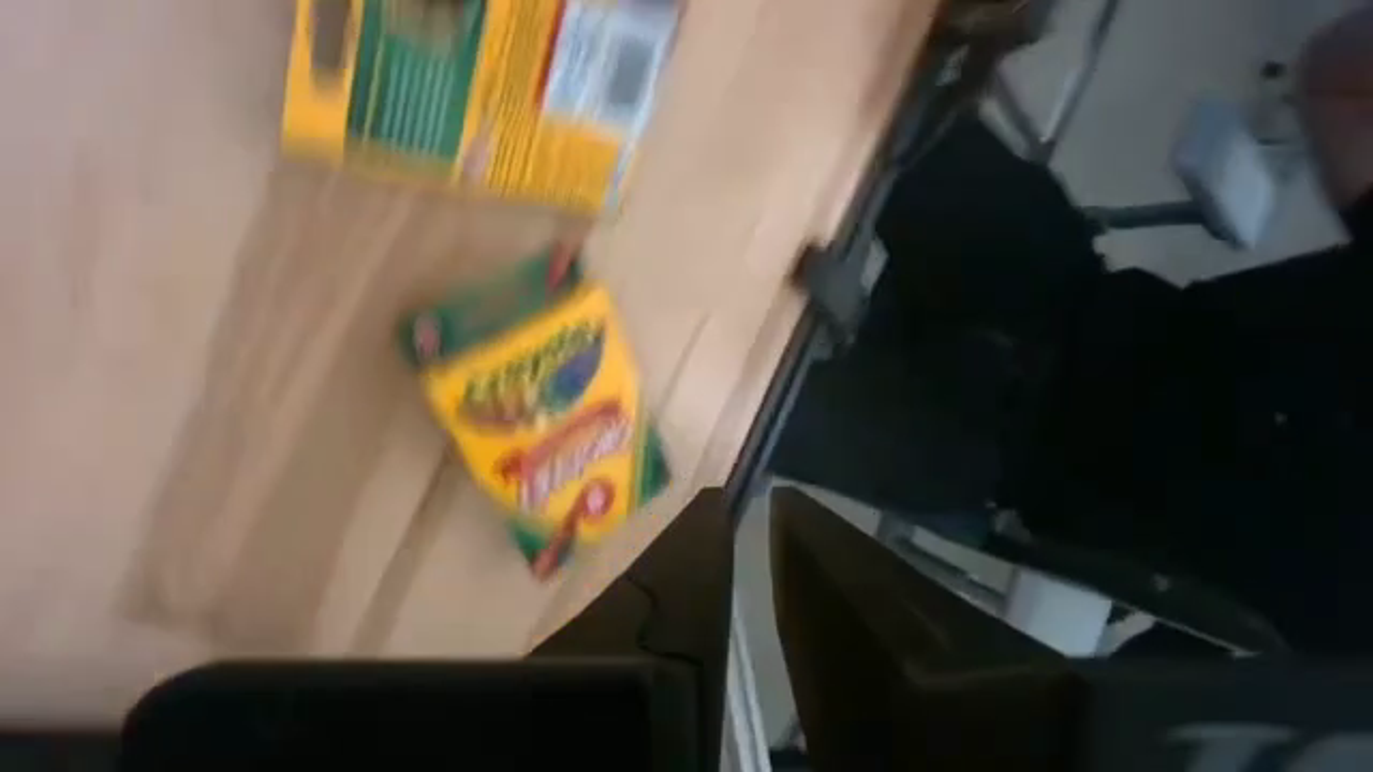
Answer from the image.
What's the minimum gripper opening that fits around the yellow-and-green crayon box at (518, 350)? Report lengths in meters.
Maybe 0.070 m.
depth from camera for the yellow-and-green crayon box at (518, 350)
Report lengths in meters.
It's 0.241 m away.
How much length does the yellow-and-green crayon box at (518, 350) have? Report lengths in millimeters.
112 mm end to end.
